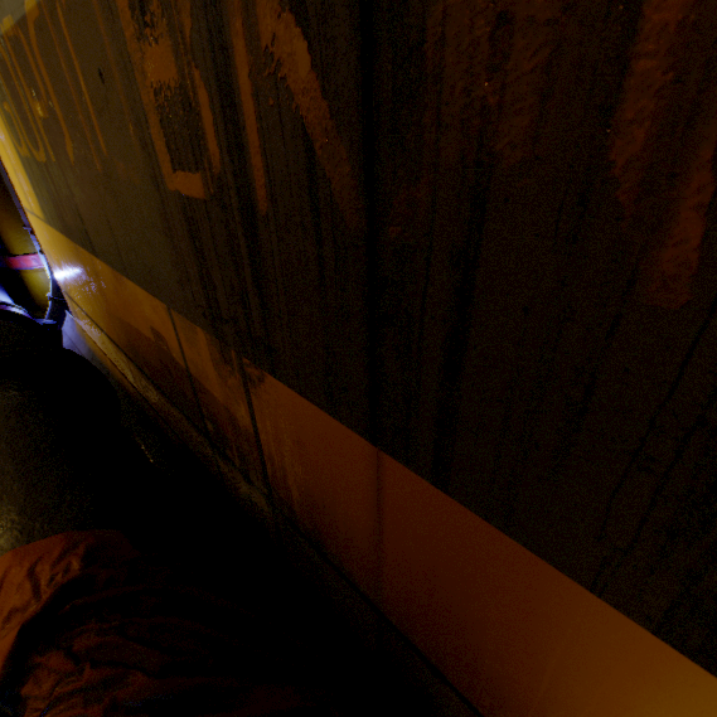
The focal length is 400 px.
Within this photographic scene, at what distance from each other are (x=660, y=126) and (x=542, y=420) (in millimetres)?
510

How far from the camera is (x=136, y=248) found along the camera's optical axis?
7.47ft

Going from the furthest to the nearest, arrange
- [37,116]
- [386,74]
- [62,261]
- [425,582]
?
[62,261] → [37,116] → [425,582] → [386,74]

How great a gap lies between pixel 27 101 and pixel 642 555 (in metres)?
4.04

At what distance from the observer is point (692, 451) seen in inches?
25.4

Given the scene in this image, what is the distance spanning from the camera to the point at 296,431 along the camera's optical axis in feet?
5.57

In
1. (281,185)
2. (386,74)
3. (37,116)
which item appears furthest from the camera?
(37,116)

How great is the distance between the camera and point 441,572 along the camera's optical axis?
52.0 inches

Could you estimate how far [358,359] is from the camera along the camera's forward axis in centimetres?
118

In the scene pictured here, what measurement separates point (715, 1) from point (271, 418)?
5.69ft

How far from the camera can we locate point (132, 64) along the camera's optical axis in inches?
56.4

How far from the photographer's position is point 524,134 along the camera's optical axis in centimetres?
63

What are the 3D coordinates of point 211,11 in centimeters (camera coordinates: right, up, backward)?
(-38, 89, -102)

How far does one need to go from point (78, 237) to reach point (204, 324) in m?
2.21

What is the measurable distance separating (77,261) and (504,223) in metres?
4.30

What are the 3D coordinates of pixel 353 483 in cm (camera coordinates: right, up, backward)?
(-2, -47, -151)

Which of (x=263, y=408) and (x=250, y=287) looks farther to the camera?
(x=263, y=408)

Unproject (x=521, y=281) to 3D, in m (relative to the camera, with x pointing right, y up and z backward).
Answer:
(0.29, 0.14, -0.73)

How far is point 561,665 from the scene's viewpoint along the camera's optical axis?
1.08 metres

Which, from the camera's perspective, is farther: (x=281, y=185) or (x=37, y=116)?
(x=37, y=116)

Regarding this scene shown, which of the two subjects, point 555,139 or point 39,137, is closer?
point 555,139

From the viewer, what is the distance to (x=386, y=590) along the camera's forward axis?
5.56 ft

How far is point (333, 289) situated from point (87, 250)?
3.10 metres
